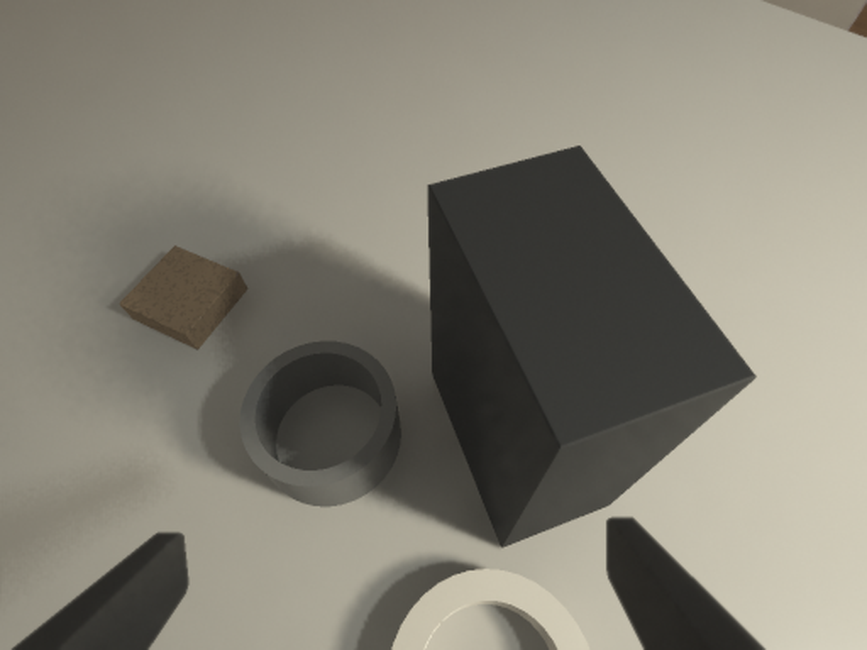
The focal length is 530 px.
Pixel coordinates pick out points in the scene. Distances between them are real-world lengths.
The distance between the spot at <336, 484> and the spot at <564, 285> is 7.1 inches.
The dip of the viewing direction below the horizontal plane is 58°.
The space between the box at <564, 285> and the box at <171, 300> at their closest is 6.6 inches.
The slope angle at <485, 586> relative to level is 0°.
